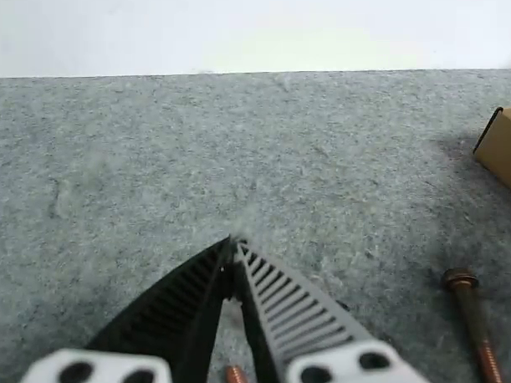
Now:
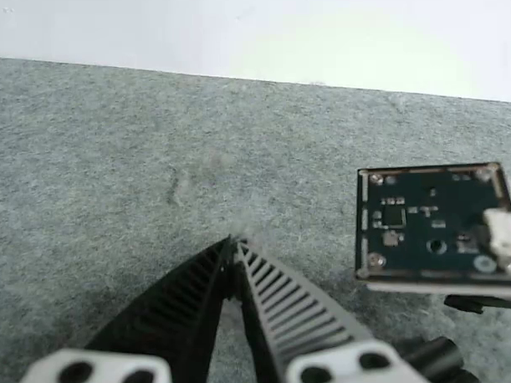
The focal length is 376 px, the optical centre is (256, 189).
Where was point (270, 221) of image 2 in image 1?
[164, 217]
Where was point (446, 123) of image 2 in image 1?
[329, 96]
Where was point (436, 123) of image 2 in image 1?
[321, 97]
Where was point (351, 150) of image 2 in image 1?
[242, 134]
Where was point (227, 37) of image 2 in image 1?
[101, 33]
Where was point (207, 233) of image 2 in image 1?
[97, 241]
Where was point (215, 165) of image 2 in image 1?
[102, 170]
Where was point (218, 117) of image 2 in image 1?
[103, 119]
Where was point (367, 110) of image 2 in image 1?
[256, 93]
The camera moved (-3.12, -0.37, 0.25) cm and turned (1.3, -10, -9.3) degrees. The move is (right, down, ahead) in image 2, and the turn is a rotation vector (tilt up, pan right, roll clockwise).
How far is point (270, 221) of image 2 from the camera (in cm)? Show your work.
Match in image 1: (164, 217)
Lens distortion: small
Corrected for the turn = (164, 217) rotated by (-1.3, 10, 9.3) degrees = (227, 215)
Shift in x = 227 - 270 = -43 px
Pixels from centre = 227 - 256 = -29 px
Depth = (focal length × move right - pixels from centre × move ahead) / shift = (376 × (-3.12) - (-29) × 0.25) / (-43) = (-1173.12 - (-7.25)) / (-43) = -1165.87 / (-43) = 27.1 cm
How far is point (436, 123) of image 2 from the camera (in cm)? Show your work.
Match in image 1: (321, 97)
Lens distortion: small
Corrected for the turn = (321, 97) rotated by (-1.3, 10, 9.3) degrees = (405, 119)
Shift in x = 405 - 436 = -31 px
Pixels from centre = 405 - 256 = 149 px
Depth = (focal length × move right - pixels from centre × move ahead) / shift = (376 × (-3.12) - 149 × 0.25) / (-31) = (-1173.12 - 37.25) / (-31) = -1210.37 / (-31) = 39.0 cm
